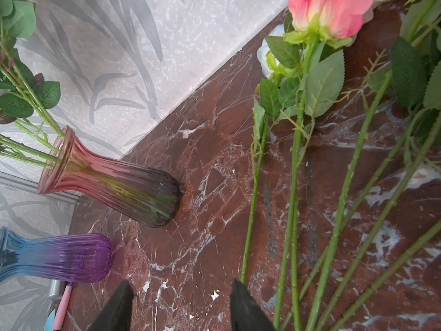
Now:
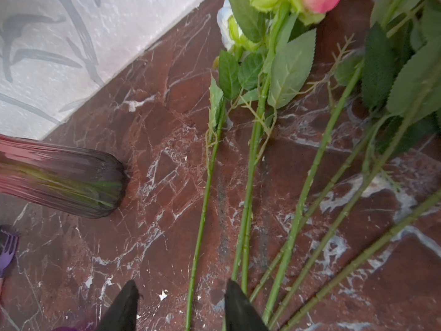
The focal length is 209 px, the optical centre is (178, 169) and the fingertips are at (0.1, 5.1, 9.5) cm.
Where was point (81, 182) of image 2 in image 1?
[146, 192]
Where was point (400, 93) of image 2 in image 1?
[436, 90]
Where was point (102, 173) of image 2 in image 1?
[162, 186]
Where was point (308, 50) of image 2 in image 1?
[338, 67]
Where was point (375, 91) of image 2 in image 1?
[409, 91]
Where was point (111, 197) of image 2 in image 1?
[167, 208]
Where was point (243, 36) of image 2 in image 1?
[280, 65]
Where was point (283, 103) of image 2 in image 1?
[321, 112]
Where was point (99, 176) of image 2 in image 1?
[160, 189]
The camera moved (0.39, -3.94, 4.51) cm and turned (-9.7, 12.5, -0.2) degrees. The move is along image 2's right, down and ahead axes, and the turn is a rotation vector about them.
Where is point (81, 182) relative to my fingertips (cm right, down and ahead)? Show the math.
Same point in image 1: (146, 192)
Lens distortion: small
Corrected for the turn = (146, 192) rotated by (9.7, -12.5, 0.2) degrees = (97, 156)
Parallax in y = 156 - 182 = -26 px
Pixels from centre = 156 - 169 = -13 px
Depth = (focal length * move down - pixels from centre * move ahead) / parallax = (209 * (-3.94) - (-13) * 4.51) / (-26) = (-823.46 - (-58.63)) / (-26) = -764.83 / (-26) = 29.4 cm
Right of the camera: about -13.6 cm
Down from the camera: about 1.6 cm
Offset = (right, down, depth) - fingertips = (-13.6, 1.6, 29.4) - (0.1, 5.1, 9.5) = (-13.7, -3.5, 19.9) cm
Between the fingers? no
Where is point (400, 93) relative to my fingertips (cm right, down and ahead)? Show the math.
Same point in image 1: (436, 90)
Lens distortion: small
Corrected for the turn = (436, 90) rotated by (9.7, -12.5, 0.2) degrees = (357, 69)
Parallax in x = 357 - 400 = -43 px
Pixels from centre = 357 - 178 = 179 px
Depth = (focal length * move right - pixels from centre * move ahead) / parallax = (209 * 0.39 - 179 * 4.51) / (-43) = (81.51 - 807.29) / (-43) = -725.78 / (-43) = 16.9 cm
Right of the camera: about 18.0 cm
Down from the camera: about -5.8 cm
Offset = (right, down, depth) - fingertips = (18.0, -5.8, 16.9) - (0.1, 5.1, 9.5) = (17.9, -10.9, 7.4) cm
Between the fingers? no
